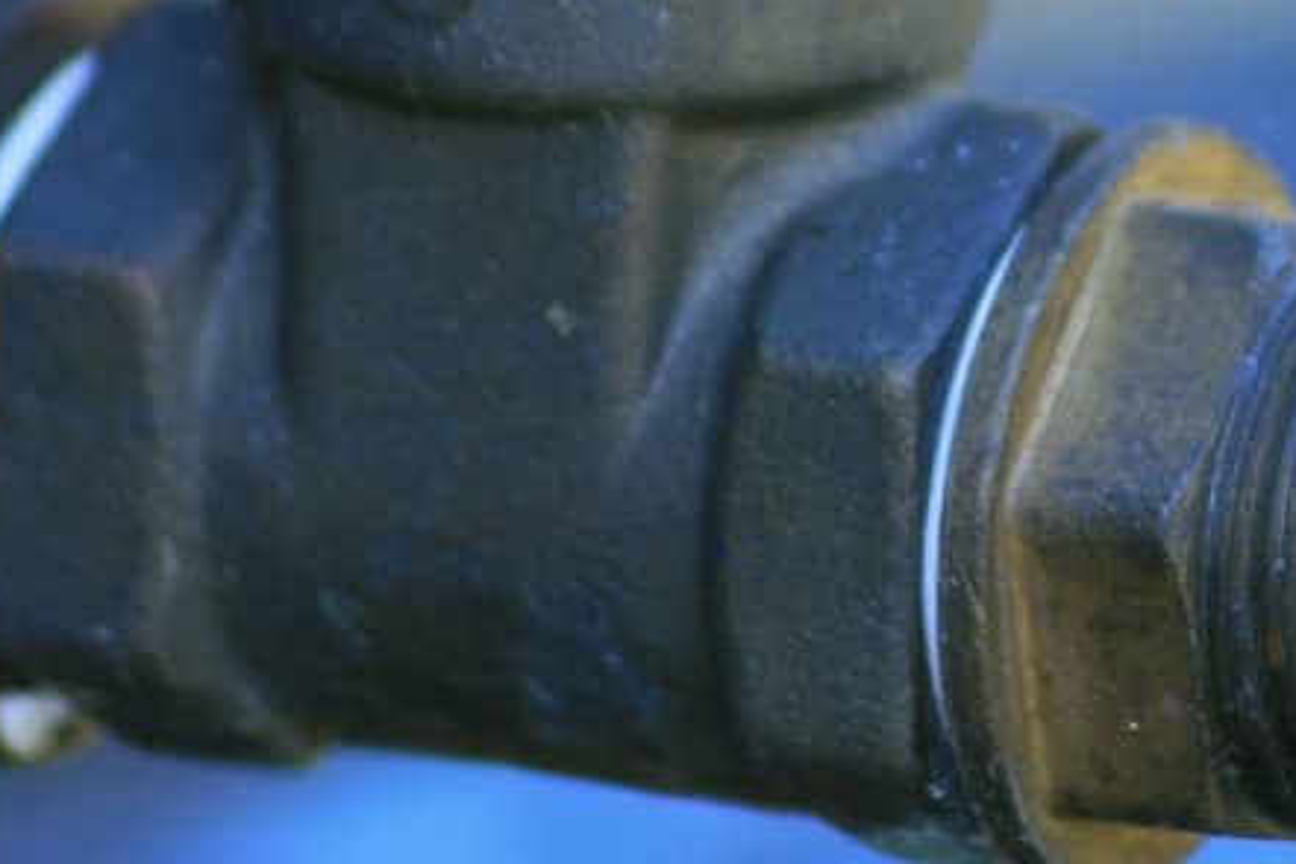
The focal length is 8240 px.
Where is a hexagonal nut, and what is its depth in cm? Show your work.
Position in the image: (116, 395)
Endpoints: (116, 724), (145, 10)
Apparent size = sqrt((145 - 116)^2 + (724 - 10)^2) = 715 px
Real size: about 3.4 cm
Distance from the camera = focal length * real size / apparent size = 8240 * 3.4 / 715 = 39.2 cm
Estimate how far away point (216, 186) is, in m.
0.391
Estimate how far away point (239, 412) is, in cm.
38.8
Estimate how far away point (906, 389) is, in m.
0.373
